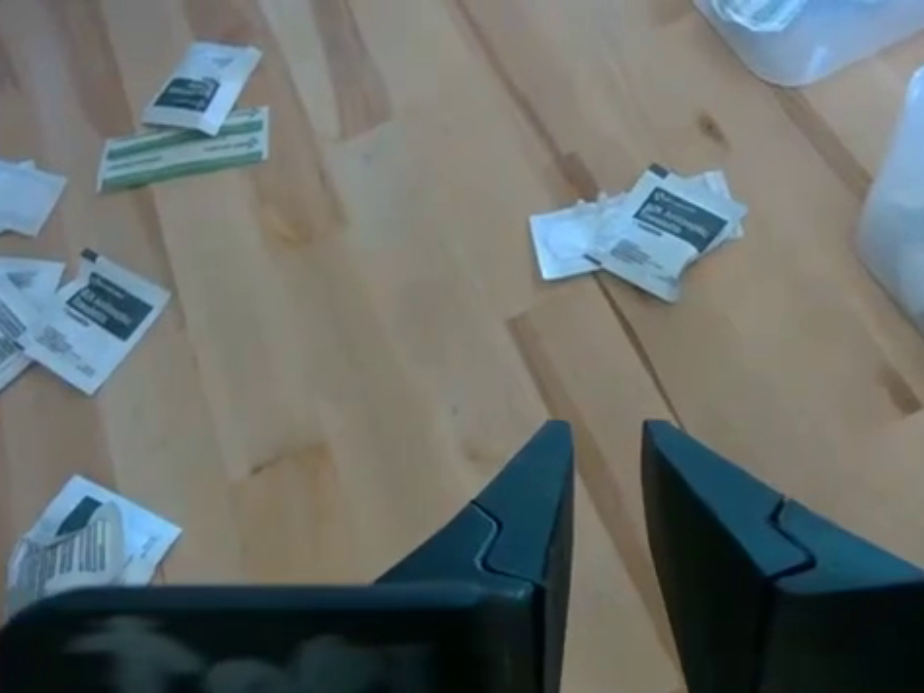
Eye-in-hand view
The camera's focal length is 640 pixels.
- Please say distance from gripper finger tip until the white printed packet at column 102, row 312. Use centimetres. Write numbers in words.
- twenty-nine centimetres
